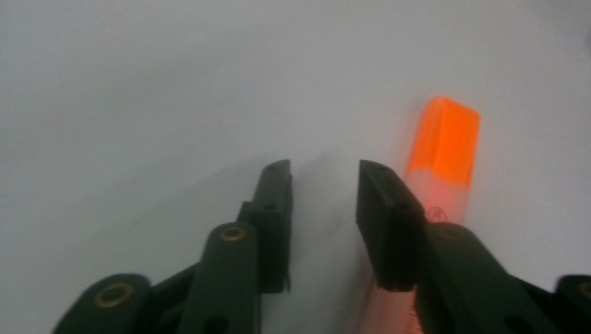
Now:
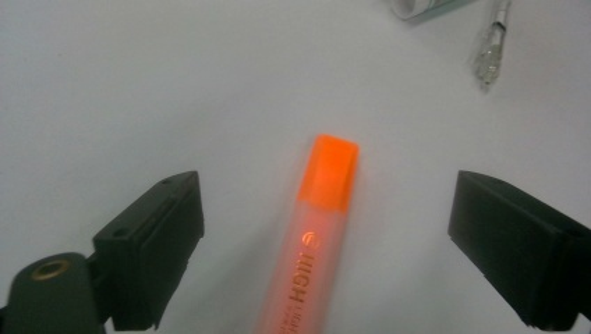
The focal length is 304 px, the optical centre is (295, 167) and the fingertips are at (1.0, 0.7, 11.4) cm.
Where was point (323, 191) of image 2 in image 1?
[447, 162]
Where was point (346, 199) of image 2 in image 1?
[470, 175]
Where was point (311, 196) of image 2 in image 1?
[434, 167]
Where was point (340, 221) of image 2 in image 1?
[465, 200]
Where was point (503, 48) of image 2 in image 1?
out of view
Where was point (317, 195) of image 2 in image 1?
[440, 166]
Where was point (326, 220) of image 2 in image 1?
[451, 196]
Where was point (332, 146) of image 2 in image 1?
[454, 113]
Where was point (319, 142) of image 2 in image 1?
[439, 107]
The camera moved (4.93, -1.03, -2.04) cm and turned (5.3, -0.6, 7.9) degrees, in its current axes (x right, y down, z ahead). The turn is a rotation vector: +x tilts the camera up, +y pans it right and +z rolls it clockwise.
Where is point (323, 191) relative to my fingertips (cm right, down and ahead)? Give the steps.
Match in image 1: (447, 162)
Lens distortion: small
Without the rotation = (447, 162) rotated by (-5.3, 0.6, -7.9) degrees = (451, 169)
Disparity in x = 451 - 323 = 128 px
Pixels from centre = 451 - 295 = 156 px
Depth = (focal length · move right - pixels from centre · move ahead) / disparity = (304 · 4.93 - 156 · (-2.04)) / 128 = (1498.72 - (-318.24)) / 128 = 1816.96 / 128 = 14.2 cm
Right of the camera = (x - centre x) · depth / focal length = (323 - 295) · 14.2 / 304 = 1.3 cm
Down from the camera = (y - centre y) · depth / focal length = (191 - 167) · 14.2 / 304 = 1.1 cm
Offset = (right, down, depth) - fingertips = (1.3, 1.1, 14.2) - (1.0, 0.7, 11.4) = (0.3, 0.4, 2.8) cm
If I closed now, would that point be between the fingertips? no
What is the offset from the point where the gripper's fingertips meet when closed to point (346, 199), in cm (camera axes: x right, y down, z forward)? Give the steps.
Match in image 1: (470, 175)
Lens distortion: small
Without the rotation = (470, 175) rotated by (-5.3, 0.6, -7.9) degrees = (476, 179)
Disparity in x = 476 - 346 = 130 px
Pixels from centre = 476 - 295 = 181 px
Depth = (focal length · move right - pixels from centre · move ahead) / disparity = (304 · 4.93 - 181 · (-2.04)) / 130 = (1498.72 - (-369.24)) / 130 = 1867.96 / 130 = 14.4 cm
Right of the camera = (x - centre x) · depth / focal length = (346 - 295) · 14.4 / 304 = 2.4 cm
Down from the camera = (y - centre y) · depth / focal length = (199 - 167) · 14.4 / 304 = 1.5 cm
Offset = (right, down, depth) - fingertips = (2.4, 1.5, 14.4) - (1.0, 0.7, 11.4) = (1.4, 0.8, 3.0) cm
If I closed now, would that point be between the fingertips? no
